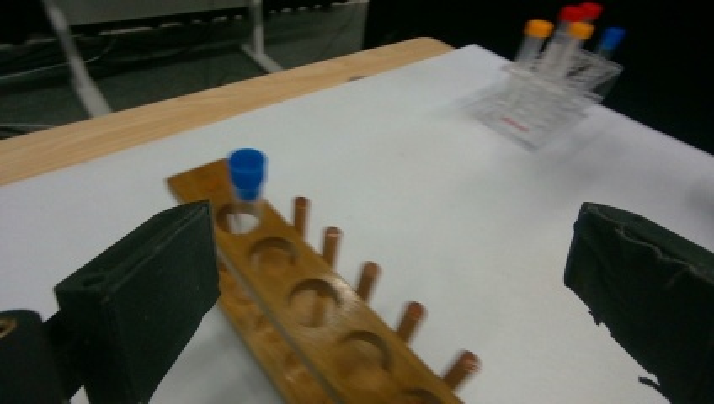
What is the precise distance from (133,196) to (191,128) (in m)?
0.12

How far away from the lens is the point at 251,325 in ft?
0.71

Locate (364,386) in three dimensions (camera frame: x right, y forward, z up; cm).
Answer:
(0.3, 13.3, -6.7)

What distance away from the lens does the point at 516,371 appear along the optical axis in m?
0.23

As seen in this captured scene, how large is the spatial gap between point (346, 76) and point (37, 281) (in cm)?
42.4

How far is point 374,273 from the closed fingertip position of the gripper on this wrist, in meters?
0.08

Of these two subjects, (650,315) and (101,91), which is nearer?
(650,315)

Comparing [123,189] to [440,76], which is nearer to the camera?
[123,189]

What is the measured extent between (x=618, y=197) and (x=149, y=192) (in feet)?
1.48

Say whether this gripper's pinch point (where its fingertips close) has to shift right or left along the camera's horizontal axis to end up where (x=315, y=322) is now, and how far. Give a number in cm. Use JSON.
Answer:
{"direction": "left", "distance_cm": 2.6}

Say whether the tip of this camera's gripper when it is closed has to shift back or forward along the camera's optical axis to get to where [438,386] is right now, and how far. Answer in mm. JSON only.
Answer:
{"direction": "forward", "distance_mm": 23}

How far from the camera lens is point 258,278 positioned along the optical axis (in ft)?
0.52

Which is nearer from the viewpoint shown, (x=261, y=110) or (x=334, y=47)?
(x=261, y=110)

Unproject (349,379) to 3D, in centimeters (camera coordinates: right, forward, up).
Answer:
(-0.3, 13.4, -6.5)

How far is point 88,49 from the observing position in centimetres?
160.7

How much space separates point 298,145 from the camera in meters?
0.37

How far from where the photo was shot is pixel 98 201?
0.28 metres

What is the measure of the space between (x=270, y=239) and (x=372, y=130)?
25.8cm

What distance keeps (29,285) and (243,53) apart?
72.28 inches

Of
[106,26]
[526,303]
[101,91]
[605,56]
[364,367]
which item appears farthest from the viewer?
[106,26]

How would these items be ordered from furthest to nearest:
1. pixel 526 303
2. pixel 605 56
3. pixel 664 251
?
pixel 605 56 > pixel 526 303 > pixel 664 251

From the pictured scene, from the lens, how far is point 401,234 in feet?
1.00

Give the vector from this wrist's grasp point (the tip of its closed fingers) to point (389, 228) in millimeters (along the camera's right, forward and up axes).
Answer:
(18, 193, -14)

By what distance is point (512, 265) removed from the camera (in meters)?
0.30

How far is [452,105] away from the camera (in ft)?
1.56

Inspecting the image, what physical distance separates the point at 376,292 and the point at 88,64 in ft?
6.13

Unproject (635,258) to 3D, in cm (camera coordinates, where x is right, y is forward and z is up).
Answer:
(5.3, 6.8, -1.0)
